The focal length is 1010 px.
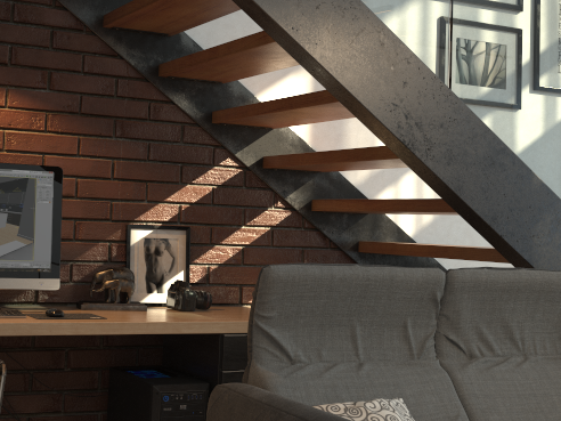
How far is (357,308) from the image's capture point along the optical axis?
3.05 m

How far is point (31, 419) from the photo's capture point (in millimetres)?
3913

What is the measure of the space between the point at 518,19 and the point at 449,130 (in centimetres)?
54

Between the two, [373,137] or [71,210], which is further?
[373,137]

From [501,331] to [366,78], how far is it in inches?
36.3

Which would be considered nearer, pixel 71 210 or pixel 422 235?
pixel 71 210

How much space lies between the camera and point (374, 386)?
2981mm

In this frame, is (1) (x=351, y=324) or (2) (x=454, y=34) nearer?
(1) (x=351, y=324)

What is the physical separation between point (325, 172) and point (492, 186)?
1.20 metres

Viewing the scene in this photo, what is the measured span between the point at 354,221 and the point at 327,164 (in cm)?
68

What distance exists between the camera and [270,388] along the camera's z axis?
2.83 metres

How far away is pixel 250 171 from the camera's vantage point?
436cm

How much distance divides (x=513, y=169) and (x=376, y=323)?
81 cm

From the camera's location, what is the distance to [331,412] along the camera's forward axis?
2717 millimetres

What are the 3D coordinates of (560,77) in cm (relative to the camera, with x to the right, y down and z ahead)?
(101, -48, 366)

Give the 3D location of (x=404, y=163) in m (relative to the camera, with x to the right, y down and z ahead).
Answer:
(0.46, -0.17, 3.74)

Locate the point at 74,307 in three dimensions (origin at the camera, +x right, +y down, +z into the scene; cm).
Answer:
(-80, 37, 393)

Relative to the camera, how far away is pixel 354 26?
3.18 m

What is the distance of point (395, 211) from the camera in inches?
155

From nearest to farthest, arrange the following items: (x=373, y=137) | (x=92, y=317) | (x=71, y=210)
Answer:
(x=92, y=317), (x=71, y=210), (x=373, y=137)

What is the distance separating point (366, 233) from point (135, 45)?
1370mm

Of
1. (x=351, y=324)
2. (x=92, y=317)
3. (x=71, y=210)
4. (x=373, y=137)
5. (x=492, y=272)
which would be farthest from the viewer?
(x=373, y=137)

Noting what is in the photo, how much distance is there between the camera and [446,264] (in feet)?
16.0
